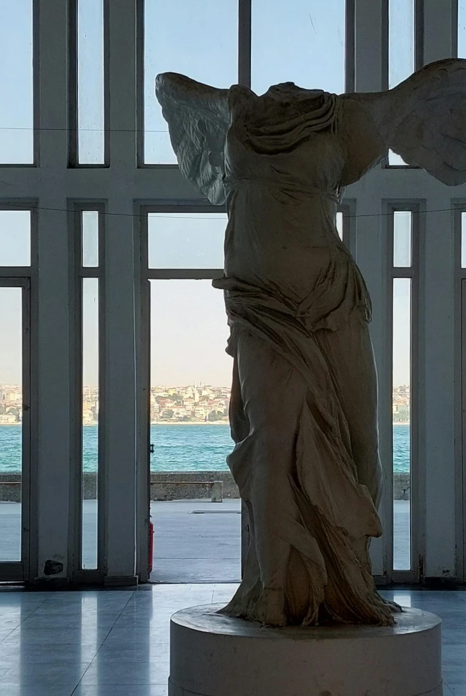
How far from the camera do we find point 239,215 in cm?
630

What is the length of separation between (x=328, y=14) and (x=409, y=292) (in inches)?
93.1

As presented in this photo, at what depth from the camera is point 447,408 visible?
11.3m

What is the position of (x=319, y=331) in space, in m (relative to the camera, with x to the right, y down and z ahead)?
(0.38, -0.07, 6.23)

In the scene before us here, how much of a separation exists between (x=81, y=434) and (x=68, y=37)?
10.5 ft

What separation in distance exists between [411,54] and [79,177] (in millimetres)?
2866

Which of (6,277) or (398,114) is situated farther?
(6,277)

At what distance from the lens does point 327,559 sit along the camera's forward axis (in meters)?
6.21

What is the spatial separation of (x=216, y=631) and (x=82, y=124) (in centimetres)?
641

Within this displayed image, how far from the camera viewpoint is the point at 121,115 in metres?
11.3

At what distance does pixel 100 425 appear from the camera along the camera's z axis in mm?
11318

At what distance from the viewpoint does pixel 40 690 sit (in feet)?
23.2

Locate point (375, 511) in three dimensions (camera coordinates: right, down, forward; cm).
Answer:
(62, 71, 625)

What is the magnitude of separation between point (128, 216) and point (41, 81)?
130 centimetres

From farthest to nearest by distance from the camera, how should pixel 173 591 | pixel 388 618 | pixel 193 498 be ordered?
1. pixel 193 498
2. pixel 173 591
3. pixel 388 618

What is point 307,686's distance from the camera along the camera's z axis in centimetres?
579

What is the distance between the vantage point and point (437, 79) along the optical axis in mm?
6346

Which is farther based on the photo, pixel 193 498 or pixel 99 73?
pixel 193 498

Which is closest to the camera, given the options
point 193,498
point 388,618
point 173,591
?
point 388,618

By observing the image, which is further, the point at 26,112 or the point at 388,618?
the point at 26,112

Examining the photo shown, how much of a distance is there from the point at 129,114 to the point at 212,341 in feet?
11.9

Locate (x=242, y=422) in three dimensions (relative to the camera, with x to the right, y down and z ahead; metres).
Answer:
(0.04, 0.33, 6.47)

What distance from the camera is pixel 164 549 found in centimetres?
1434
